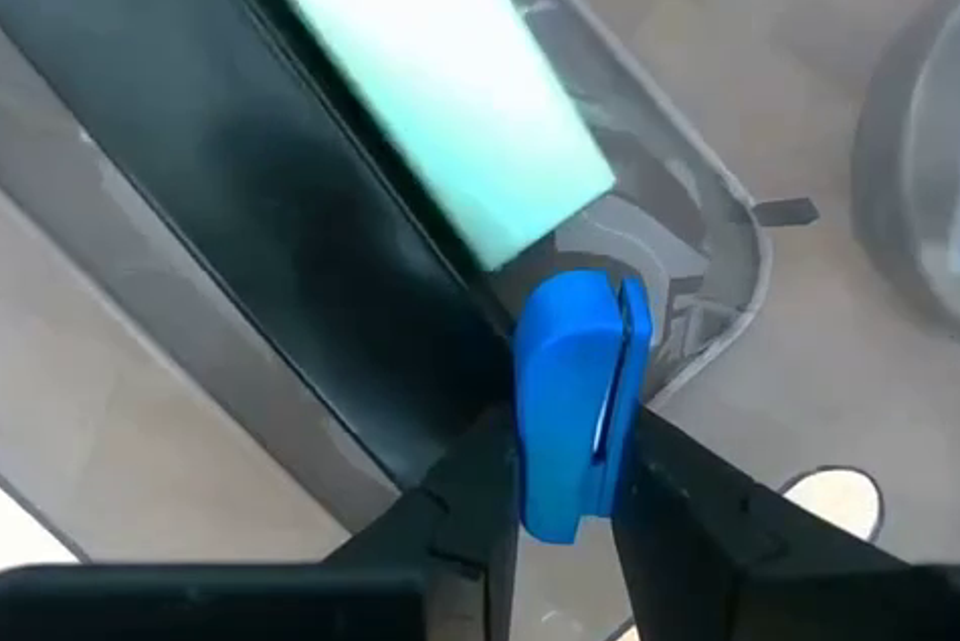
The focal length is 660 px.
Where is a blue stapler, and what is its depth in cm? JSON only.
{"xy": [581, 344], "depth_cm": 8.4}
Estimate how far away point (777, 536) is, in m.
0.062
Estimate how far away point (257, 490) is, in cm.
15.1
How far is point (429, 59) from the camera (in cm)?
9.4
